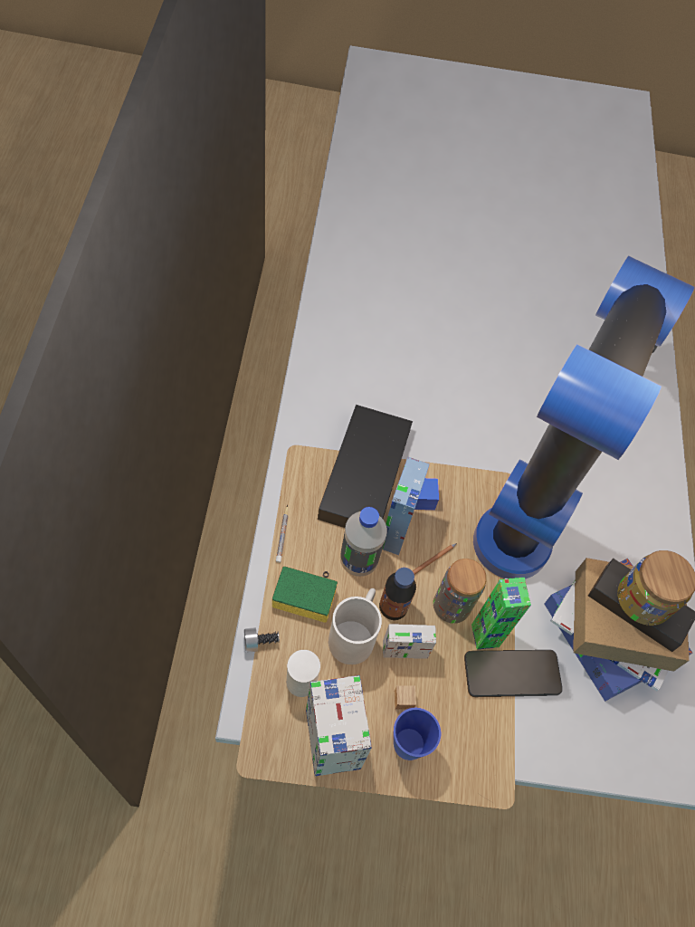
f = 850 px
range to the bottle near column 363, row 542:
1.3 m
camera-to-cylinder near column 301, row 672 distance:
1.3 m
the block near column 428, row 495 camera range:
1.5 m
